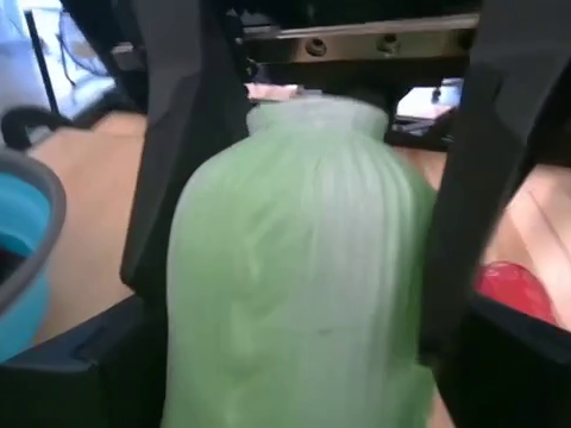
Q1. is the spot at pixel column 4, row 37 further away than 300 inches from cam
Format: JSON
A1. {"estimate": false}

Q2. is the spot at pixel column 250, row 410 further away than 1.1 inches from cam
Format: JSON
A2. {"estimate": true}

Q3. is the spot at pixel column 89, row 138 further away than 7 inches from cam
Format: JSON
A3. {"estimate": true}

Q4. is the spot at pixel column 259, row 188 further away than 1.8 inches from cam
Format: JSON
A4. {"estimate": true}

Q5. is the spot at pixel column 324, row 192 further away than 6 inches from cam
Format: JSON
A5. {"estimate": false}

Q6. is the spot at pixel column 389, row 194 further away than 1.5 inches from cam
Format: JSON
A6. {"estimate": true}

